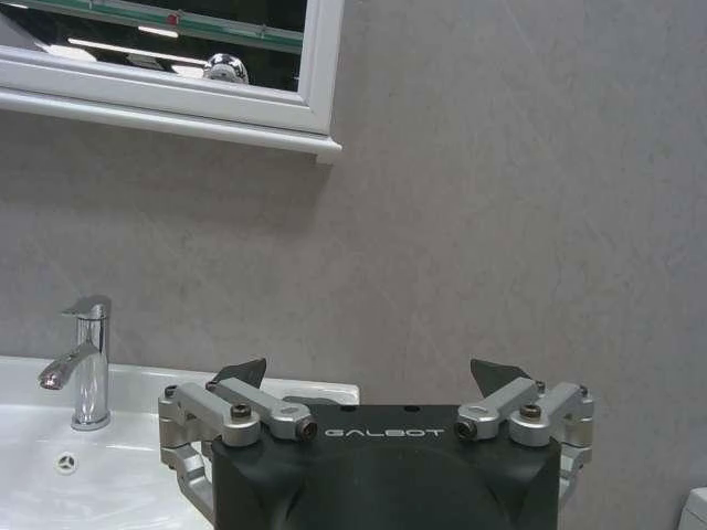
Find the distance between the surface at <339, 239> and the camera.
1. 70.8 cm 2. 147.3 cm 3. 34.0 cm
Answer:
1
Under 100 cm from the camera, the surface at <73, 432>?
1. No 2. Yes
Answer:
2
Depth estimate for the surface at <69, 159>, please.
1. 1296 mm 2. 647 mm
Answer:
2
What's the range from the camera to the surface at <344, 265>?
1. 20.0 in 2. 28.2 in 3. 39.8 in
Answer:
2
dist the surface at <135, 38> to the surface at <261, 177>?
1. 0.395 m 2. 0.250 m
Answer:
2
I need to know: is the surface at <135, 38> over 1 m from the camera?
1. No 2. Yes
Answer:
1
